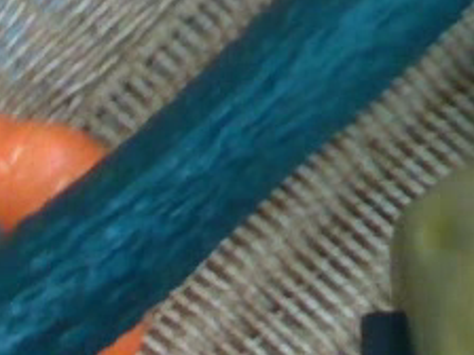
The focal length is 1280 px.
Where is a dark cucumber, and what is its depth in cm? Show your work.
Pixel: (123, 237)
Edges: (104, 163), (194, 269)
Size in pixels = √((194 − 104)² + (269 − 163)²) = 139 px
Physical size ≈ 3.3 cm
Depth = focal length × physical size ÷ size in pixels = 1280 × 3.3 ÷ 139 = 30.4 cm
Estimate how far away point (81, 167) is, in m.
0.333
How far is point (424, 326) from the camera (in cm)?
15.9
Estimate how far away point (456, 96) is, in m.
0.386
